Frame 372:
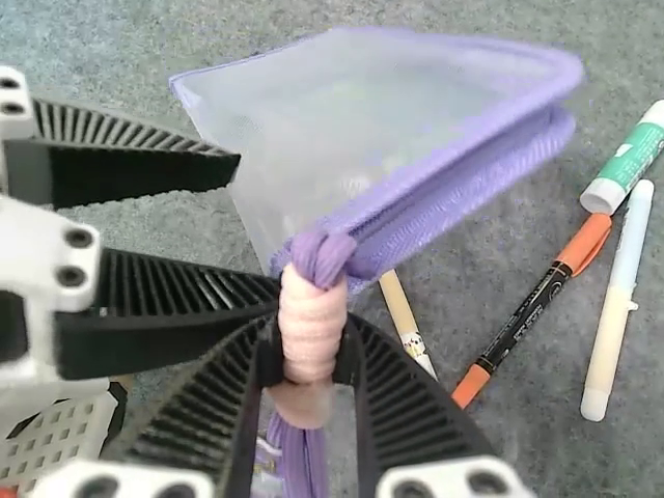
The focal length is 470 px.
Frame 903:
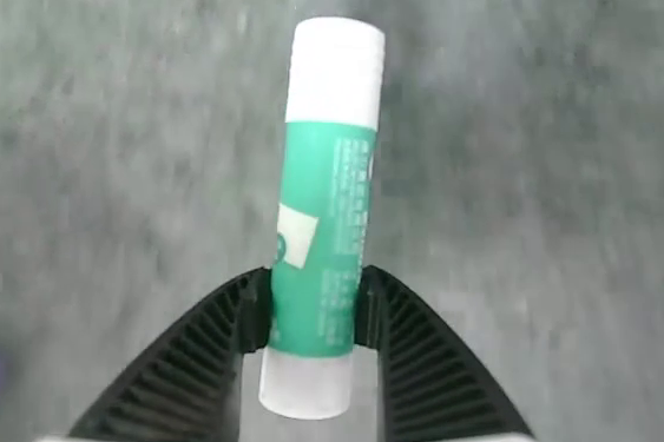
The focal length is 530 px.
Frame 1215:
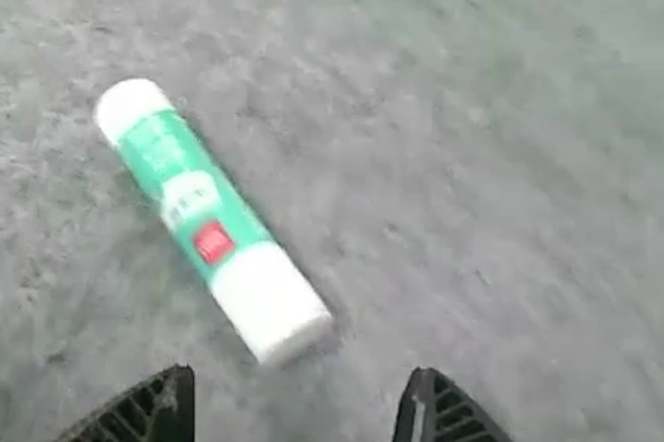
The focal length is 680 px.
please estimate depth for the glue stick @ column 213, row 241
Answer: around 16.0cm
